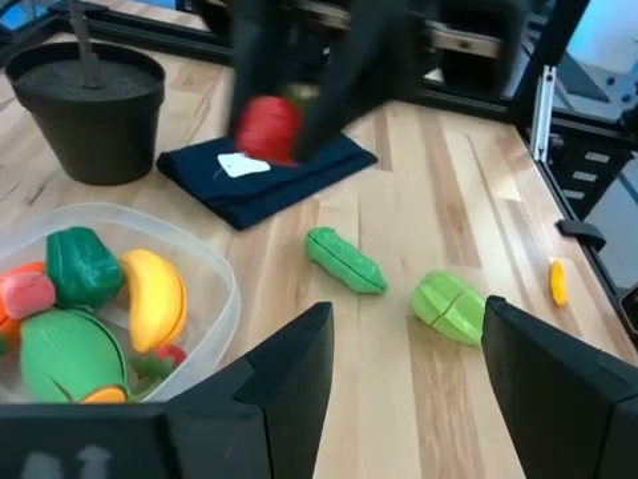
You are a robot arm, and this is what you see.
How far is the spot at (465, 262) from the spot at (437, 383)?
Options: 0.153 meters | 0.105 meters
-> 0.153 meters
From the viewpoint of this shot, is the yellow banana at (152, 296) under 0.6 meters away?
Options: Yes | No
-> Yes
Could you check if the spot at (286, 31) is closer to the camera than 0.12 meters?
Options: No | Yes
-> No
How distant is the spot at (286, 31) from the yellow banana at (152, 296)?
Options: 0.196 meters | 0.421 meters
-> 0.196 meters
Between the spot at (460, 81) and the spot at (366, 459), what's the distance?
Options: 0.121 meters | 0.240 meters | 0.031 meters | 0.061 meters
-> 0.240 meters
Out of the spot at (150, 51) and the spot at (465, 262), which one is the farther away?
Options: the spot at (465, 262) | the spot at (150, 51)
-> the spot at (150, 51)
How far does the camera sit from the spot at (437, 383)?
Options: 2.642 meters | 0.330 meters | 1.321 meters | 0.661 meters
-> 0.330 meters
